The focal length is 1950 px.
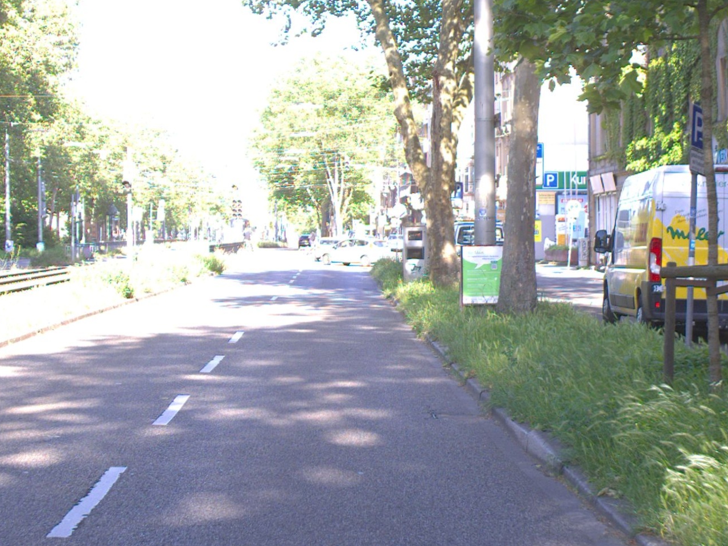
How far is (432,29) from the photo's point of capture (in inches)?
1816

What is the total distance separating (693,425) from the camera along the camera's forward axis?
1133 centimetres

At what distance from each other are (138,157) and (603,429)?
4357 cm

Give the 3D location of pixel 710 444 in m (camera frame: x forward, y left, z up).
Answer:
(10.49, -1.86, -0.92)

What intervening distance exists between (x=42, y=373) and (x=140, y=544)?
1133 cm

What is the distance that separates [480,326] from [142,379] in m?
7.27

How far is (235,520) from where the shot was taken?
33.5 ft

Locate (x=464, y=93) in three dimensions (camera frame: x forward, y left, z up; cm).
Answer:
(4226, -218, 387)

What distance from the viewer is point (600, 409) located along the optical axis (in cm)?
1234

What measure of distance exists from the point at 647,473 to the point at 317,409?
6331 millimetres

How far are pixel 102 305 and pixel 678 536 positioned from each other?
25.9 m

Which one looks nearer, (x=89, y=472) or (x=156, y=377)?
(x=89, y=472)

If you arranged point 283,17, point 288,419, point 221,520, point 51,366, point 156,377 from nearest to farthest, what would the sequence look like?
1. point 221,520
2. point 288,419
3. point 156,377
4. point 51,366
5. point 283,17

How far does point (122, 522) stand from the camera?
10.2 metres

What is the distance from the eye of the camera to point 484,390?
19310 millimetres

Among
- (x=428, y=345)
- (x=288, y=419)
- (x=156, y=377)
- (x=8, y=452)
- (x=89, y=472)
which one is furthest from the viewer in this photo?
(x=428, y=345)

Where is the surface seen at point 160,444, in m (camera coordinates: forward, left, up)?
(13.90, 1.45, -1.21)

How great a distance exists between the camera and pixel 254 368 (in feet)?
71.8

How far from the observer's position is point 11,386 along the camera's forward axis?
18784mm

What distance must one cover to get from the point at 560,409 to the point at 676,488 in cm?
359

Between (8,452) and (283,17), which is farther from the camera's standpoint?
(283,17)

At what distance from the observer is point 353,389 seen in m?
19.0

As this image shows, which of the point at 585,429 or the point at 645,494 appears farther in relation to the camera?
the point at 585,429
